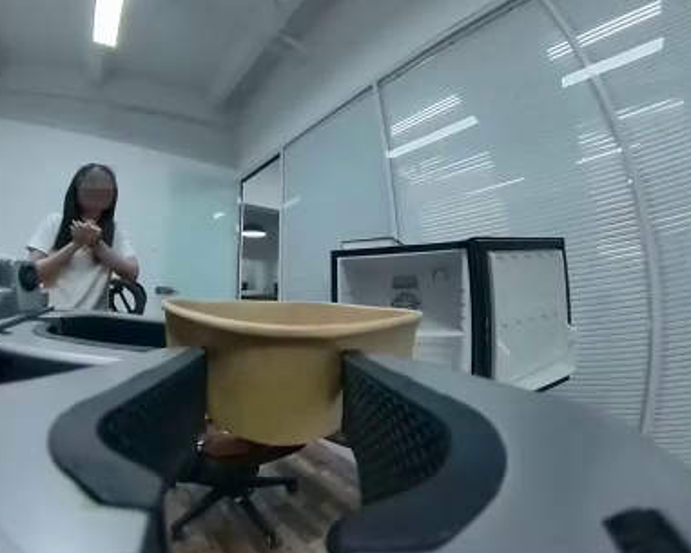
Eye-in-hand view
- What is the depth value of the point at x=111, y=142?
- 1.856 m
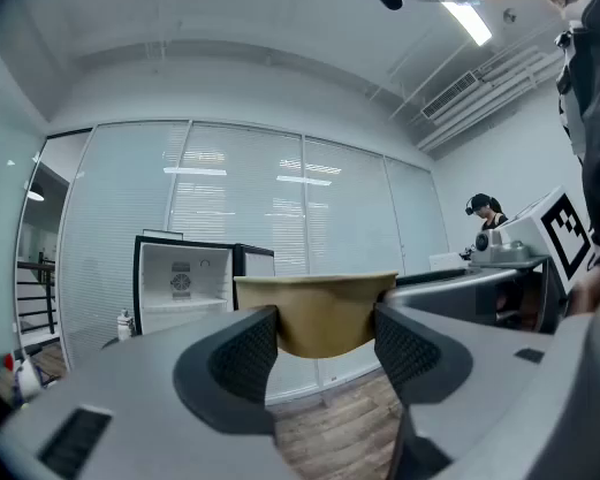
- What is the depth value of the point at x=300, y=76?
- 1.701 m
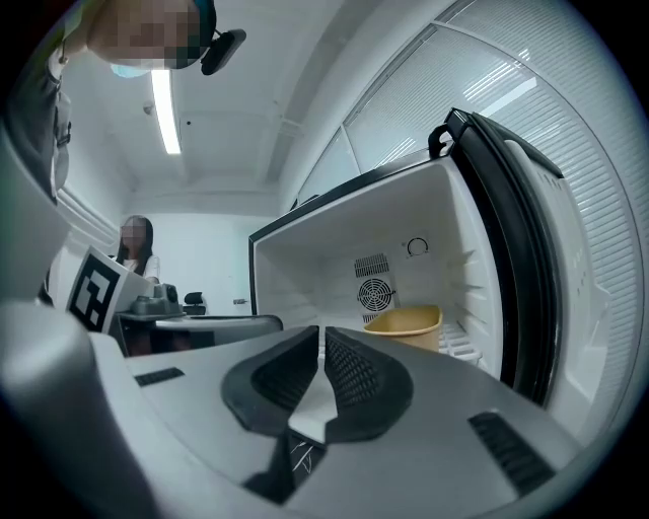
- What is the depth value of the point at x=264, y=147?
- 2.077 m
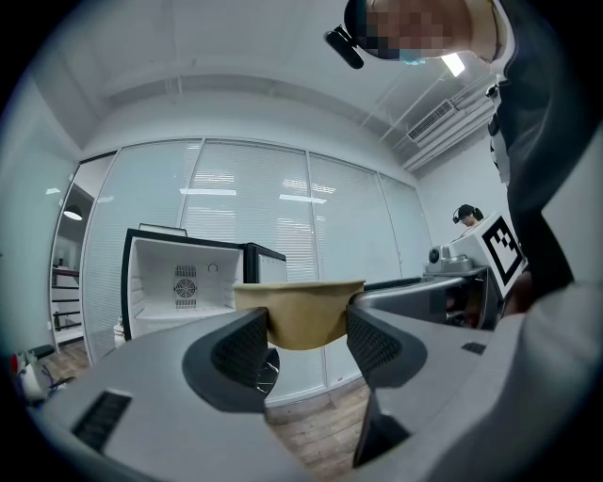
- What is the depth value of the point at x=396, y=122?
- 1.664 m
